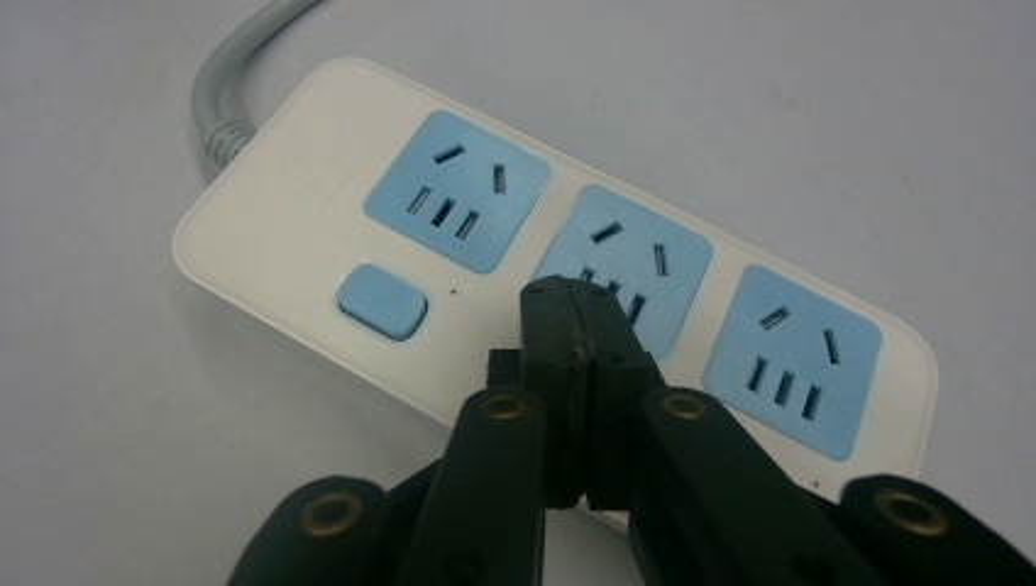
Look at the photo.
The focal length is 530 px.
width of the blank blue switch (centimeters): 1.2
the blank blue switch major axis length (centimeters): 1.8
